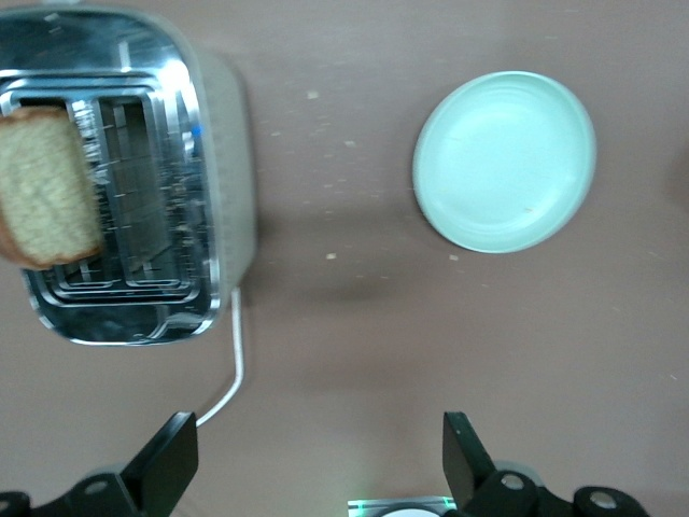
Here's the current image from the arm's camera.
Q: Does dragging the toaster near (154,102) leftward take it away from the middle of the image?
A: yes
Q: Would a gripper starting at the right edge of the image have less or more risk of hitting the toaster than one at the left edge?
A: less
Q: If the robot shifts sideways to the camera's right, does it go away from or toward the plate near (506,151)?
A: toward
